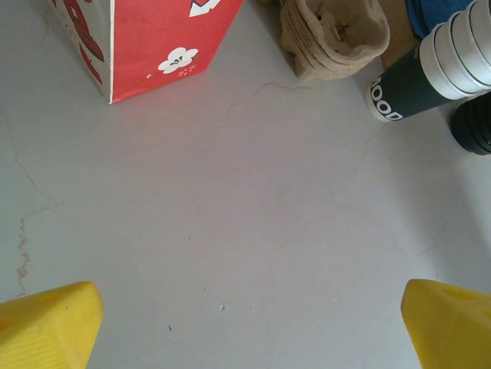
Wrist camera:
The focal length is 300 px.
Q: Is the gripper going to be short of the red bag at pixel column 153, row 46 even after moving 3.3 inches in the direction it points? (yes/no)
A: Yes
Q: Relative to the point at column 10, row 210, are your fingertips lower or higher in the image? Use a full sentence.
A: In the image, the fingertips appear lower than the point at column 10, row 210.
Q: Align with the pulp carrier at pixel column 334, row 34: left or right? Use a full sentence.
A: Compared with the jaws, the pulp carrier at pixel column 334, row 34 is off to the right.
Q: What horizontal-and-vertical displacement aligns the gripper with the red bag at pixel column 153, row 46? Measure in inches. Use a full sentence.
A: In the plane normal to the approach direction, the tool must move to align with the red bag at pixel column 153, row 46 by 2.7 inches left and 2.7 inches up.
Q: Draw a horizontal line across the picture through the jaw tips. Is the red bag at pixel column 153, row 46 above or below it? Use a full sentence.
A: The red bag at pixel column 153, row 46 appears above the jaw tips in the picture.
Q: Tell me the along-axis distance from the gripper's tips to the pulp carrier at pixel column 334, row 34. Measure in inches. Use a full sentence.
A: Looking down the gripper's axis, the fingertips are behind the pulp carrier at pixel column 334, row 34 by 12.8 inches.
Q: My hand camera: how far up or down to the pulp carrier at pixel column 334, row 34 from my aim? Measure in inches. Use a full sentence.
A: In the tool frame, the up-or-down offset from the tool line to the pulp carrier at pixel column 334, row 34 is 3.0 inches up.
